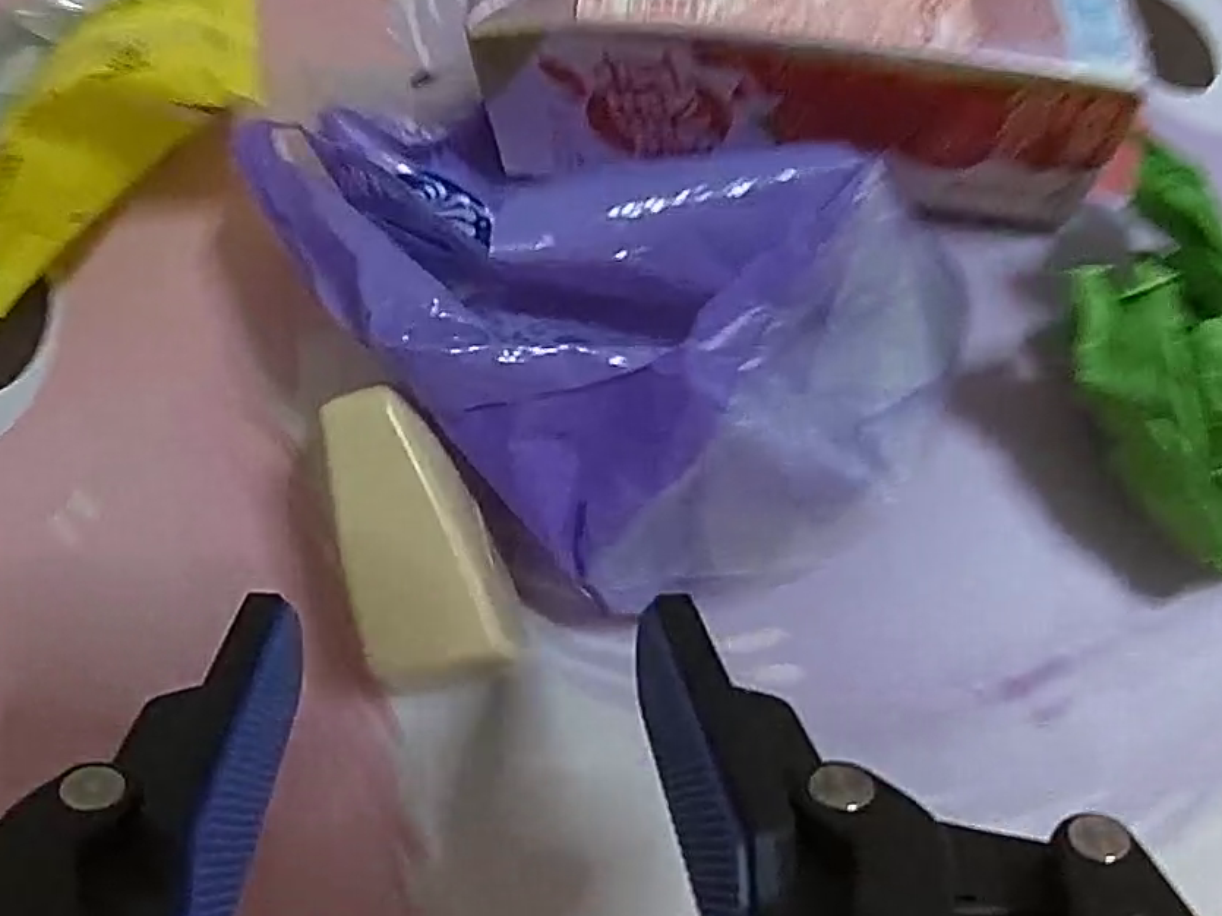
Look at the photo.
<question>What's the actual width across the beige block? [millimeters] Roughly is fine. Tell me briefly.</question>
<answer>That'd be about 27 millimetres.</answer>
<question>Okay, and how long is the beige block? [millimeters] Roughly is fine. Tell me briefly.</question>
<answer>close to 56 millimetres</answer>
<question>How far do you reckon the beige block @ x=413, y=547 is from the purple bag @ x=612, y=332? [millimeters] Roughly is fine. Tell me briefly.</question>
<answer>It comes to 50 millimetres.</answer>
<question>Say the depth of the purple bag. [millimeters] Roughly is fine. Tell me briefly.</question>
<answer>The camera is 146 millimetres from the purple bag.</answer>
